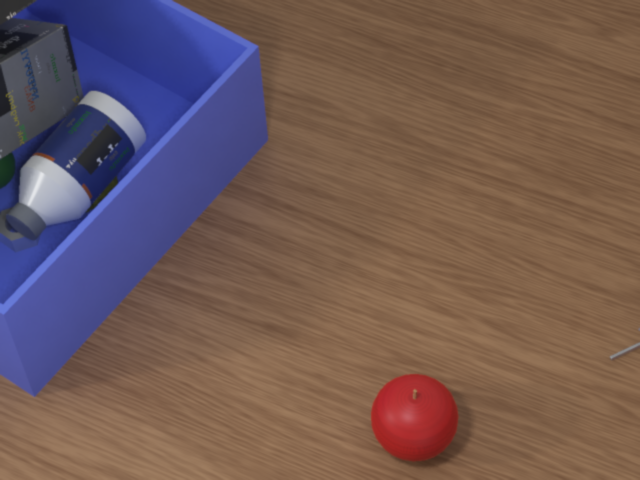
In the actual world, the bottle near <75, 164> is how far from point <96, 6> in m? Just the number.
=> 0.17
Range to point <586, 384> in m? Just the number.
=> 1.24
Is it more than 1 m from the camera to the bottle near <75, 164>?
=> Yes
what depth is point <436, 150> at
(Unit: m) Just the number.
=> 1.37
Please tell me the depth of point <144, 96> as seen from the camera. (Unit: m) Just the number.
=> 1.41
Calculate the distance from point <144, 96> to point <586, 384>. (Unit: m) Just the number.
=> 0.46
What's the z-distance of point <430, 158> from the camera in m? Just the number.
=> 1.37
